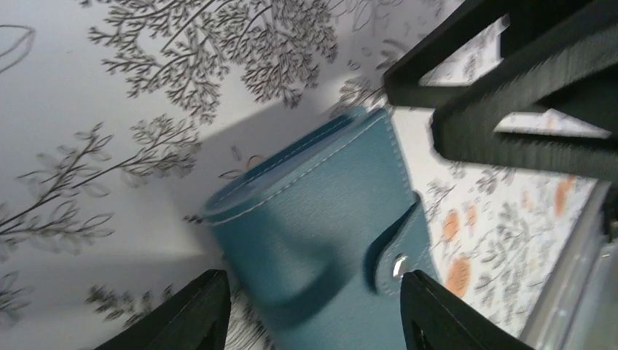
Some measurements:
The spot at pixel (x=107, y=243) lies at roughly 7.9 centimeters from the camera.
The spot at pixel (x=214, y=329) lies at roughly 8.3 centimeters from the camera.
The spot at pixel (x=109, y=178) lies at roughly 7.8 centimeters from the camera.
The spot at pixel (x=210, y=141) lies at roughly 9.4 centimeters from the camera.
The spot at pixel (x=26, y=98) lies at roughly 6.8 centimeters from the camera.
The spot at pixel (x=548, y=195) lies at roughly 30.7 centimeters from the camera.
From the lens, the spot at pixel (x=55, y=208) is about 7.2 centimeters away.
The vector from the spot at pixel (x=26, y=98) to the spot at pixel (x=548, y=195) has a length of 38.3 centimeters.
